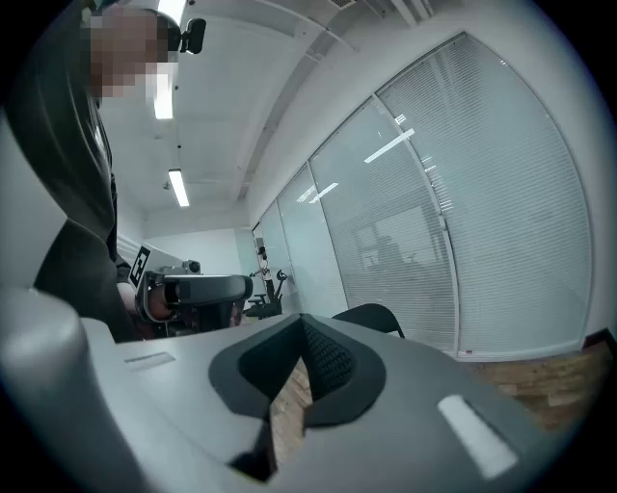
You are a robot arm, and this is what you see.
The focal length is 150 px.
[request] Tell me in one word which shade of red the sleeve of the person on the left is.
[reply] Black
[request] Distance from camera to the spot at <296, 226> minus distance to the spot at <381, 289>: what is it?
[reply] It's 1.11 m farther away.
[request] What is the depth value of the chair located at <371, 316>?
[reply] Roughly 0.75 m from the viewpoint.
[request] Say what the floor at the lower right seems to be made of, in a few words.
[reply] Wood or wood-look planks
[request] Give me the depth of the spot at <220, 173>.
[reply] Looks like 3.16 m.
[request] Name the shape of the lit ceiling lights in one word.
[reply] Rectangular
